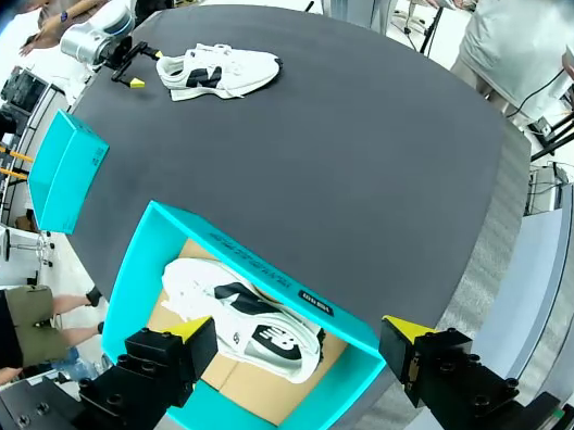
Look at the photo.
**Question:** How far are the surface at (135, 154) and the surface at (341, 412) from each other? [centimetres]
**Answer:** 66.6 cm

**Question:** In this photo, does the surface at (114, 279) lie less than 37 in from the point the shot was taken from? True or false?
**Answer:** true

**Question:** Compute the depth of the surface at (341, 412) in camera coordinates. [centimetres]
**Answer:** 20.3 cm

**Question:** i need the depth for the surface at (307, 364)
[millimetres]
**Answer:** 250 mm

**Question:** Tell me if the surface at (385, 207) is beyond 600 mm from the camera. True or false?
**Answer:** false

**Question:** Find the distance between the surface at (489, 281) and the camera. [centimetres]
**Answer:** 32.1 cm

